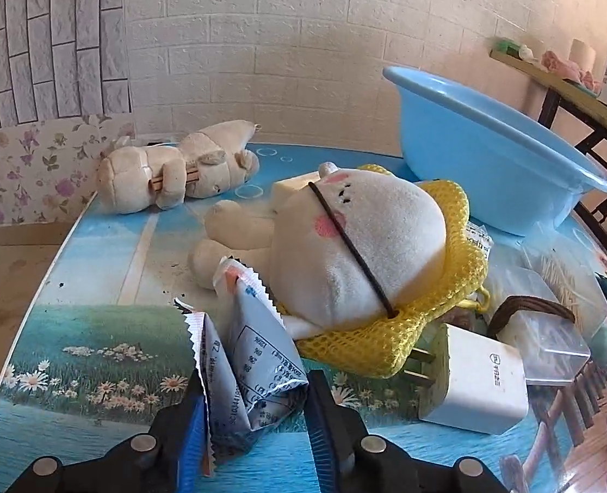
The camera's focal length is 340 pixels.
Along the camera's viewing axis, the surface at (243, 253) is 15.6 centimeters out.
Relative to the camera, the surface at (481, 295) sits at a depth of 16.4 centimeters.
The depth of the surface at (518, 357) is 12.4 centimeters.
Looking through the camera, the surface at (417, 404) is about 12.8 centimeters away.
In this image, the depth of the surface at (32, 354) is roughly 11.3 centimeters.
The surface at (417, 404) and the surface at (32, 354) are 18.0 centimeters apart.
